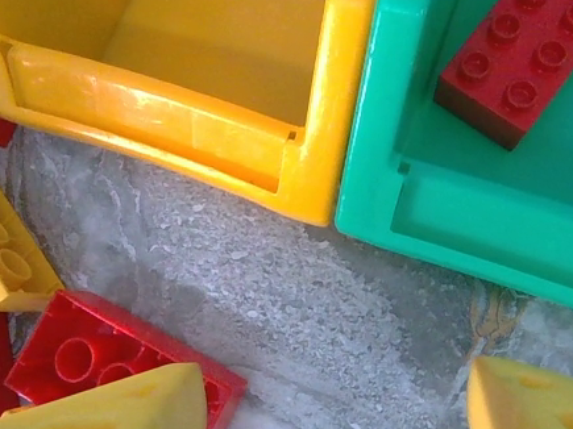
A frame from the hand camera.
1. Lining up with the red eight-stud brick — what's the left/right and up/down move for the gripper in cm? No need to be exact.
The offset is 6cm to the right and 5cm up.
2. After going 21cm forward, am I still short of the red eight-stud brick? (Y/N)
N
